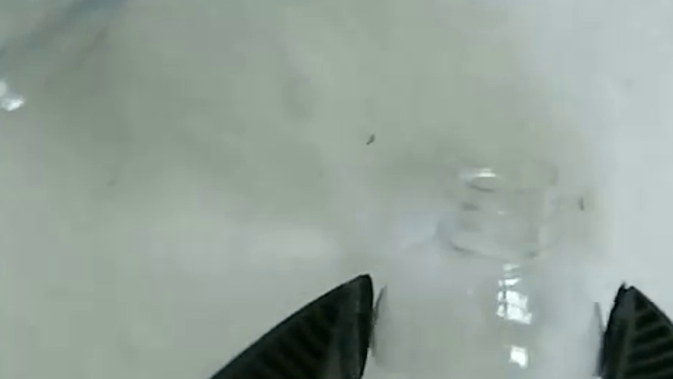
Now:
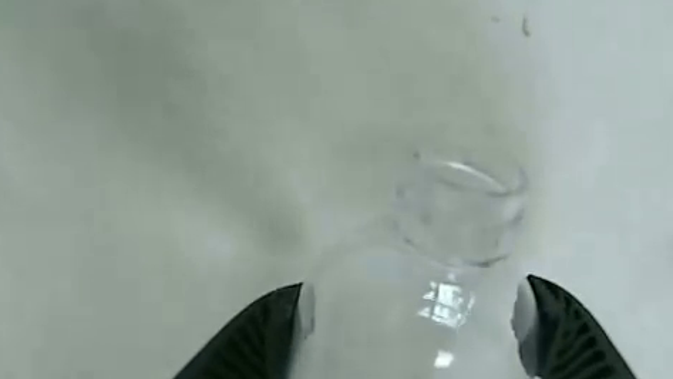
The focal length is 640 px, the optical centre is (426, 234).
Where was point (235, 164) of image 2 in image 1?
hidden
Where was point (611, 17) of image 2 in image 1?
[657, 171]
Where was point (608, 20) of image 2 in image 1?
[654, 173]
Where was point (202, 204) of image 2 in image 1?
hidden
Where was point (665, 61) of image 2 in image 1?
out of view
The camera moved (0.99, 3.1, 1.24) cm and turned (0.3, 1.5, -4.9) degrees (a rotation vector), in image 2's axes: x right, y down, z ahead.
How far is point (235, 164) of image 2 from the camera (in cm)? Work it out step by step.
In image 1: hidden, so can't triangulate
Estimated depth ≈ 13.2 cm
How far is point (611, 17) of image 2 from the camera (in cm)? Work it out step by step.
In image 1: (657, 171)
Lens distortion: small
Corrected for the turn = (657, 171) rotated by (-0.3, -1.5, 4.9) degrees = (642, 194)
Parallax in y = 194 - 17 = 177 px
Pixels from centre = 194 - 234 = -40 px
Depth = (focal length · move down - pixels from centre · move ahead) / parallax = (640 · 3.1 - (-40) · 1.24) / 177 = (1984 - (-49.6)) / 177 = 2033.6 / 177 = 11.5 cm
